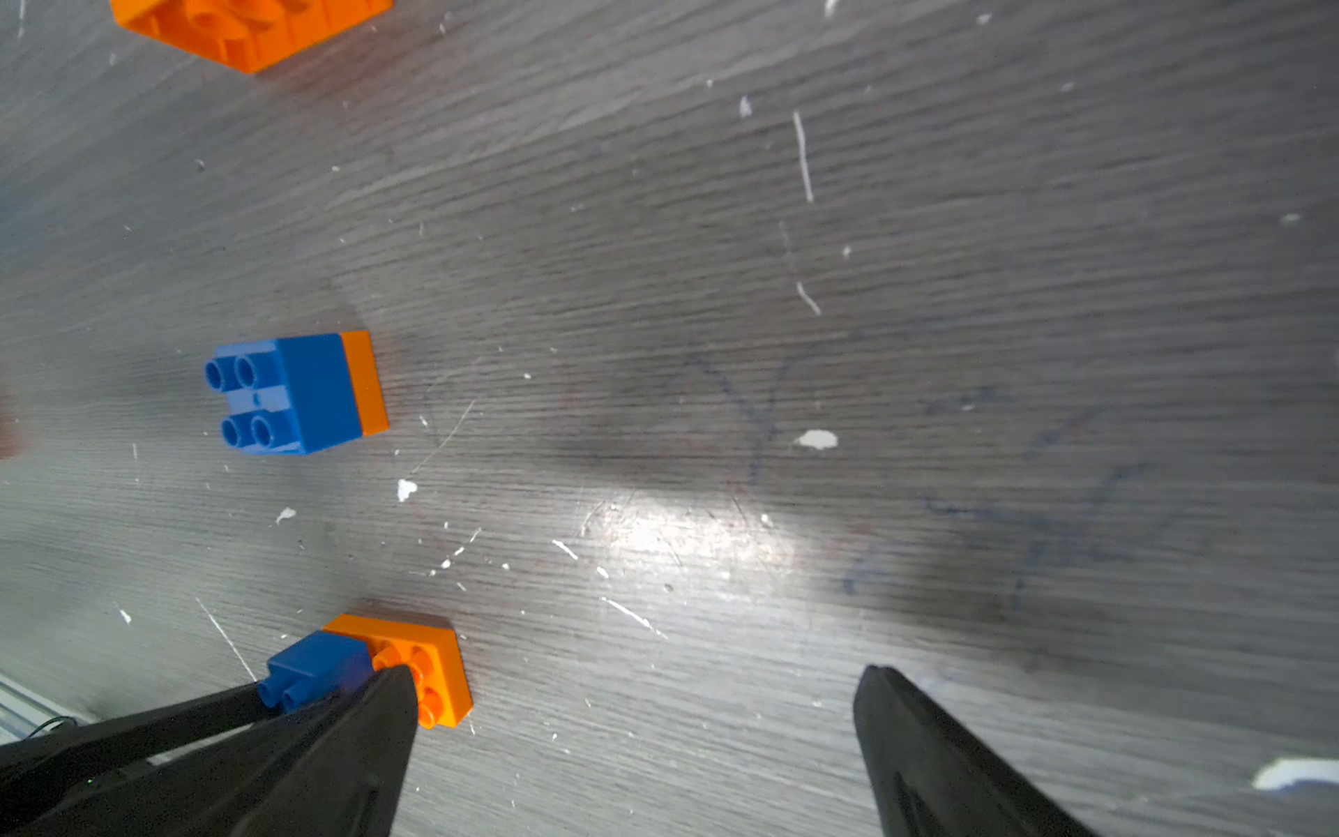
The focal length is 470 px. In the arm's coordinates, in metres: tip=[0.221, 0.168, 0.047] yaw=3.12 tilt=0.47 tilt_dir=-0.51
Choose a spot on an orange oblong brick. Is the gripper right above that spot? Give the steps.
Orange oblong brick: at (402, 643)
Where the gripper would land: (707, 589)
Offset right in the image: about -0.109 m
Offset up in the image: about -0.042 m
Image right, in the arm's axes = (cos(yaw), sin(yaw)) = (cos(3.12), sin(3.12)) = (-1.000, 0.022)
Image up, in the arm's axes = (-sin(yaw), cos(yaw)) = (-0.022, -1.000)
Move = offset right * image right + offset up * image up = -0.109 * (-1.000, 0.022) + (-0.042) * (-0.022, -1.000) = (0.110, 0.040) m
New position = tip + move = (0.221, 0.168) + (0.110, 0.040) = (0.331, 0.208) m
Distance to move = sqrt(0.110^2 + 0.040^2) = 0.117 m
Lined up (within 0.02 m)? 0.117 >= 0.02, so no
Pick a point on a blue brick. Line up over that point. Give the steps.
Blue brick: at (323, 667)
Where the gripper would land: (707, 589)
Offset right in the image: about -0.127 m
Offset up in the image: about -0.046 m
Image right, in the arm's axes = (cos(yaw), sin(yaw)) = (cos(3.12), sin(3.12)) = (-1.000, 0.022)
Image up, in the arm's axes = (-sin(yaw), cos(yaw)) = (-0.022, -1.000)
Move = offset right * image right + offset up * image up = -0.127 * (-1.000, 0.022) + (-0.046) * (-0.022, -1.000) = (0.128, 0.043) m
New position = tip + move = (0.221, 0.168) + (0.128, 0.043) = (0.349, 0.211) m
Distance to move = sqrt(0.128^2 + 0.043^2) = 0.135 m
Lined up before the move (within 0.02 m)? 0.135 >= 0.02, so no
